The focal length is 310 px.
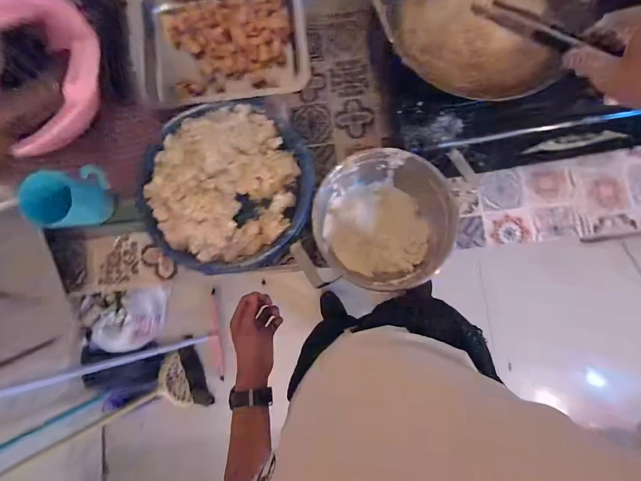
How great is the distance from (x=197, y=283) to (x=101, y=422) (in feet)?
2.201

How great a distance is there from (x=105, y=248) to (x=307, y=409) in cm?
53.8

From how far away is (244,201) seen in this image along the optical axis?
597mm

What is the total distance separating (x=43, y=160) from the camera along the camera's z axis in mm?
525

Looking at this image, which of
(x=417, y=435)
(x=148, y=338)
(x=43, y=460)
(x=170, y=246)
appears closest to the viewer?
(x=417, y=435)

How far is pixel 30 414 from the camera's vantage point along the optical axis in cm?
122.0

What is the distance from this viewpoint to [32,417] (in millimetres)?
1227

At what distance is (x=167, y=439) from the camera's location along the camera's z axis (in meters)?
1.289

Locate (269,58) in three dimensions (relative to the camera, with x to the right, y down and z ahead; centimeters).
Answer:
(-10.5, -36.9, 63.9)

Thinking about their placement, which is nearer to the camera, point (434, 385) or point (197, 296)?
point (434, 385)

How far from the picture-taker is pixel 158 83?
64.3 centimetres

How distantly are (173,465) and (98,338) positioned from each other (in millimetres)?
621

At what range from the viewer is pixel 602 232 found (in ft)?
2.255

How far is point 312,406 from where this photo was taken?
37.2 cm

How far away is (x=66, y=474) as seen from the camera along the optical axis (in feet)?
3.944

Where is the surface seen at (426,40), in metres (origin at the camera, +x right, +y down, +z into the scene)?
(0.184, -0.349, 0.548)

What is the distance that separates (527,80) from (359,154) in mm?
292

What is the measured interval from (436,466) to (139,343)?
144.0 centimetres

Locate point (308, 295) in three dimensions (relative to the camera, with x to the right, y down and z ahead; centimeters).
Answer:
(-5.5, 25.7, 146.5)

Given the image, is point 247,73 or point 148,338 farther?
point 148,338

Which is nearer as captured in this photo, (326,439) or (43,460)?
(326,439)

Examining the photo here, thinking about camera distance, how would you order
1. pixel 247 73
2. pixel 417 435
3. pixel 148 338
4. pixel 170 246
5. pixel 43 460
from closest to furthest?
pixel 417 435
pixel 170 246
pixel 247 73
pixel 43 460
pixel 148 338

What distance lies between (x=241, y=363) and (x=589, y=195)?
784 mm
